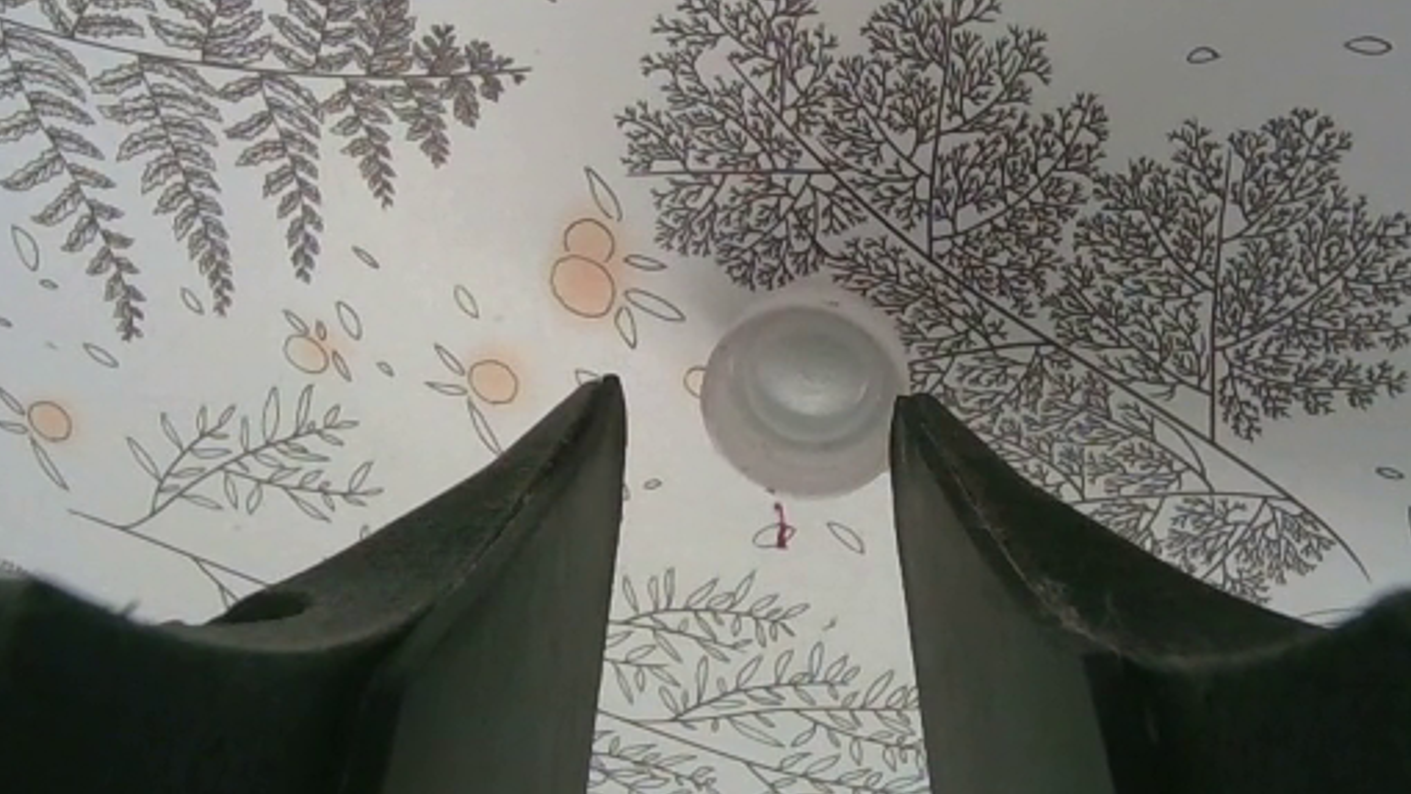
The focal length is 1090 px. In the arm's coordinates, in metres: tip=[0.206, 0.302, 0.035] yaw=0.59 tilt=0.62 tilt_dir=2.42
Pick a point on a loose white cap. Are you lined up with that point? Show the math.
Loose white cap: at (800, 399)
Spot straight below the gripper: (786, 349)
Gap right in the picture ≈ 0.002 m
Gap up in the picture ≈ -0.008 m
Picture right, in the arm's axes = (cos(yaw), sin(yaw)) = (cos(0.59), sin(0.59)) = (0.831, 0.556)
Picture up, in the arm's axes = (-sin(yaw), cos(yaw)) = (-0.556, 0.831)
Move = gap right · picture right + gap up · picture up = 0.002 · (0.831, 0.556) + (-0.008) · (-0.556, 0.831) = (0.006, -0.006) m
New position = tip + move = (0.206, 0.302) + (0.006, -0.006) = (0.212, 0.296) m
Distance to move = √(0.006² + (-0.006)²) = 0.008 m
Lined up (within 0.02 m)? 0.008 < 0.02, so yes
